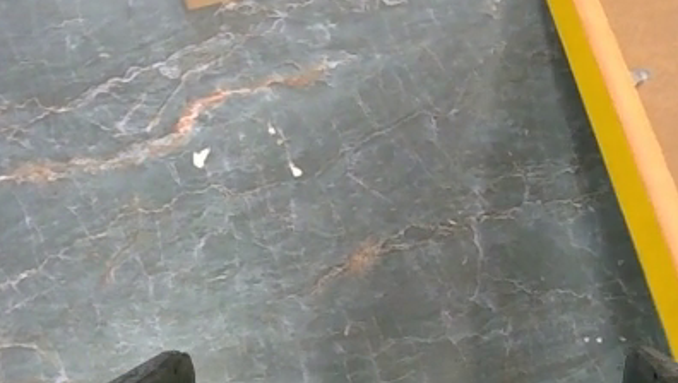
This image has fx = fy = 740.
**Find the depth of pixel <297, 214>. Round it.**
38 cm.

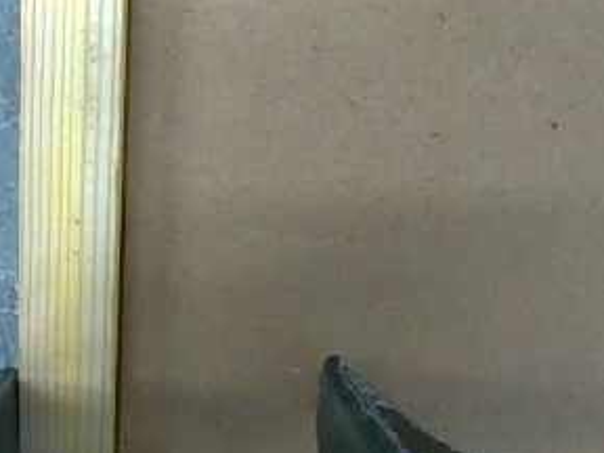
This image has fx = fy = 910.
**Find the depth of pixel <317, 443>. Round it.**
15 cm.

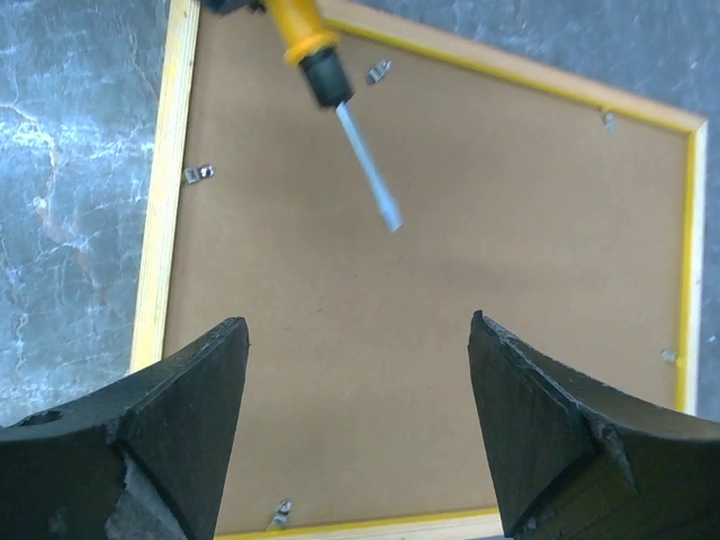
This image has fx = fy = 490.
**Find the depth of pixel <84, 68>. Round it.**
26 cm.

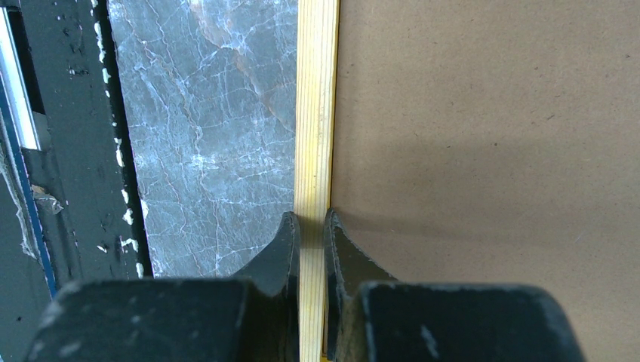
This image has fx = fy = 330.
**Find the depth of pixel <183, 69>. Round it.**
15 cm.

